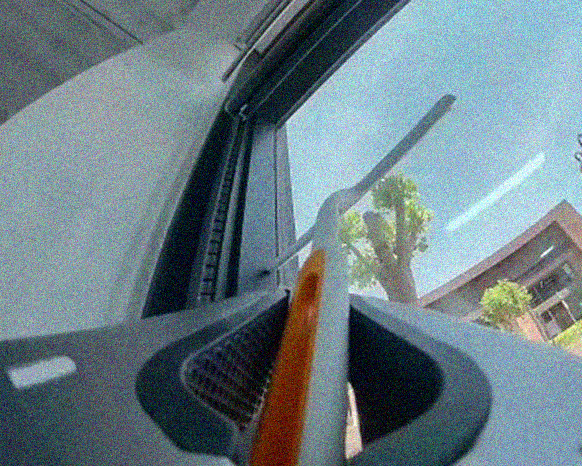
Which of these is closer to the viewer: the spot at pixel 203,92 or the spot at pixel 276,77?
the spot at pixel 276,77
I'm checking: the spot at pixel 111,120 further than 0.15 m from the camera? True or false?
true
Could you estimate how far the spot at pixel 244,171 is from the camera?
0.360 m
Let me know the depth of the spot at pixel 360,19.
0.324 m
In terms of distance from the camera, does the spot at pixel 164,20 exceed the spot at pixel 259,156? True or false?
true
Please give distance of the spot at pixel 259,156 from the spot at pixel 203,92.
0.279 m
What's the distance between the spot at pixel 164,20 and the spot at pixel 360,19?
1.296 m
